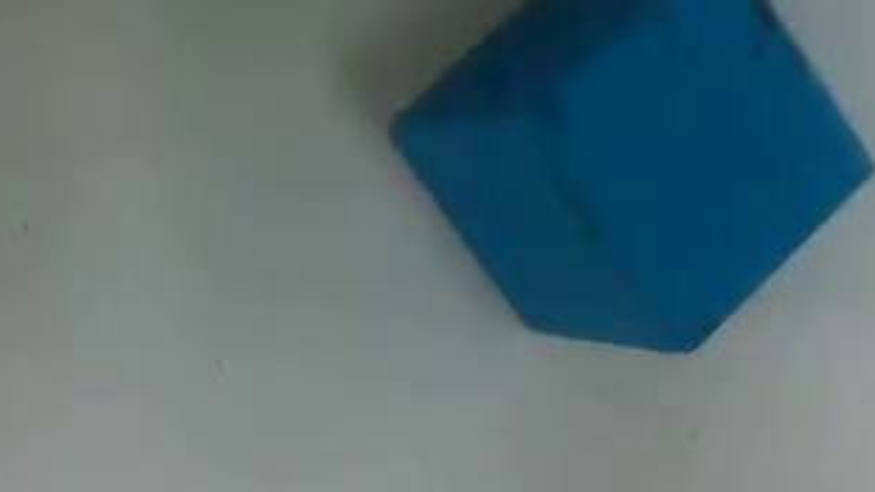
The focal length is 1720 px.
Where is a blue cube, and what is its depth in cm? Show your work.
Position in the image: (637, 144)
Opposite edges: (486, 265), (789, 38)
Size in pixels = sqrt((789 - 486)**2 + (265 - 38)**2) = 379 px
Physical size ~ 6.5 cm
Distance = focal length * physical size / size in pixels = 1720 * 6.5 / 379 = 29.5 cm
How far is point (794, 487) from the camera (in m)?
0.338
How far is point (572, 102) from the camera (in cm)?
26.6
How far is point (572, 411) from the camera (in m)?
0.320
